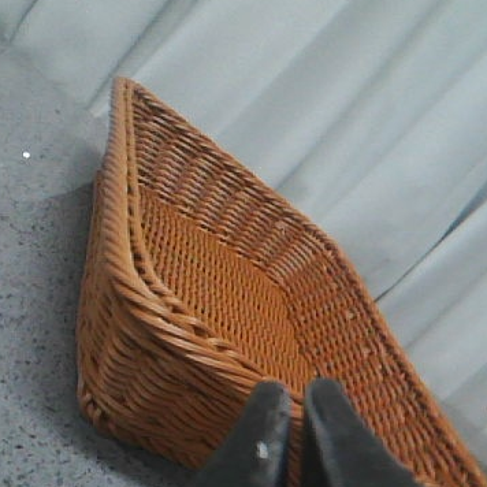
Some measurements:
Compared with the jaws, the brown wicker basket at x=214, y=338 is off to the left.
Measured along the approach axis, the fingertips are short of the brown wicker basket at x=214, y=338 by 109 millimetres.
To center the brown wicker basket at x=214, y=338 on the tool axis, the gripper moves 26 millimetres to the left and 30 millimetres down.
